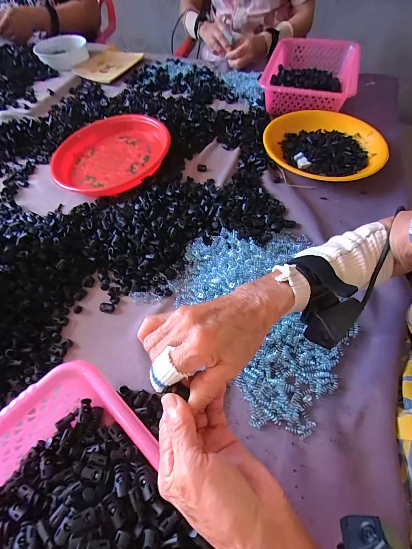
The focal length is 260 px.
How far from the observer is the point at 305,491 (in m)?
0.281

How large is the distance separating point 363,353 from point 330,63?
0.825 meters

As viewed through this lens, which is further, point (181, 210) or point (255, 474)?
point (181, 210)

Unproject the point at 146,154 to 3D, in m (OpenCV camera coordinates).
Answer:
(-0.130, -0.261, 0.572)

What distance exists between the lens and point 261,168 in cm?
55.1

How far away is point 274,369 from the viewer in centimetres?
34.2

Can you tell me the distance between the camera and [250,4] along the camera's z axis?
0.813m

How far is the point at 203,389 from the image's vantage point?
0.692 feet

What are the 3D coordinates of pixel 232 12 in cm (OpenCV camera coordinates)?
(8.8, -85.5, 85.5)

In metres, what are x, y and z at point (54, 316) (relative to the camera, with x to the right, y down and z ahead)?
(-0.225, 0.062, 0.389)

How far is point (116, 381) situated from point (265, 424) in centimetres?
19.6

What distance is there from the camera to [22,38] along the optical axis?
3.143 ft

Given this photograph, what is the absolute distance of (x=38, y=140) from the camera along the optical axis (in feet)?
2.071

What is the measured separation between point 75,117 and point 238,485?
32.32 inches

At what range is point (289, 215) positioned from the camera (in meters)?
0.485

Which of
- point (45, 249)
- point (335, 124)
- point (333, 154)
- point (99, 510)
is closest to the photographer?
point (99, 510)

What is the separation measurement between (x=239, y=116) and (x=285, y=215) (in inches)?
12.45

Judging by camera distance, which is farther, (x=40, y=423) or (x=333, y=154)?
(x=333, y=154)

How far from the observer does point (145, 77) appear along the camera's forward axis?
2.584ft

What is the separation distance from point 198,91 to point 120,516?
35.20 inches

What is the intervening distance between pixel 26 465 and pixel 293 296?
336 mm

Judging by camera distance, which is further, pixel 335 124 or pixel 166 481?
pixel 335 124

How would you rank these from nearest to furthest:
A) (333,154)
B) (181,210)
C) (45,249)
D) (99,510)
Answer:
(99,510) < (45,249) < (181,210) < (333,154)
